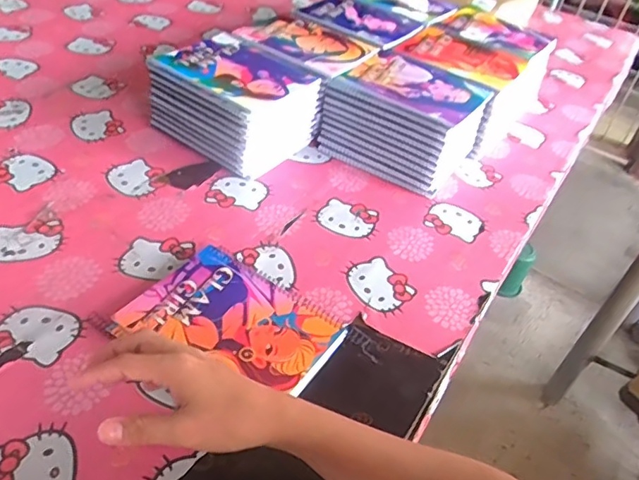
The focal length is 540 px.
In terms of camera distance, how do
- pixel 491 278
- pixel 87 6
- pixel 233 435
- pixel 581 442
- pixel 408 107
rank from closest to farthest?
pixel 233 435
pixel 491 278
pixel 408 107
pixel 87 6
pixel 581 442

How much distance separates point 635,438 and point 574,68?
1.179 metres

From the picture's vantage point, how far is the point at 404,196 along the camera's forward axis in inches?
32.32

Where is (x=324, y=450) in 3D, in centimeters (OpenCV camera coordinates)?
(0.4, 15.5, 39.7)

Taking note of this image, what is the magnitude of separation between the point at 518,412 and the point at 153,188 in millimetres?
1389

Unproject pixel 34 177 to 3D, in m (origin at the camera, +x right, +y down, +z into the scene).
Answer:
(-0.392, -0.086, 0.743)

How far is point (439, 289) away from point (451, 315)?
0.134ft

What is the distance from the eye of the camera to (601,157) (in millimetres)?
2006

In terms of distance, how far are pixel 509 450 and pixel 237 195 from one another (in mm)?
1247

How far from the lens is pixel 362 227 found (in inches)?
29.41

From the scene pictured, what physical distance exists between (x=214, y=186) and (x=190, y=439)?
462 millimetres

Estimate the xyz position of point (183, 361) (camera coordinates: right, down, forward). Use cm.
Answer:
(-9.8, 8.7, 38.9)

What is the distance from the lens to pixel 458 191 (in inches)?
33.07

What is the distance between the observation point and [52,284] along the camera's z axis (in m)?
0.607

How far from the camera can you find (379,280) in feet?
2.196

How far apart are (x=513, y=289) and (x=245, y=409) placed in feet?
4.709

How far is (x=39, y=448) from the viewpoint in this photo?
47.0cm

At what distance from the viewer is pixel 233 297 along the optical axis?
0.599 m

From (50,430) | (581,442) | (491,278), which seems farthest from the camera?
(581,442)

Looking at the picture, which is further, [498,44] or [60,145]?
[498,44]

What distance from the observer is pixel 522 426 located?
5.354 ft

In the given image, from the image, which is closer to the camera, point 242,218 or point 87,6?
point 242,218

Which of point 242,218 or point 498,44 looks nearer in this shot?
point 242,218
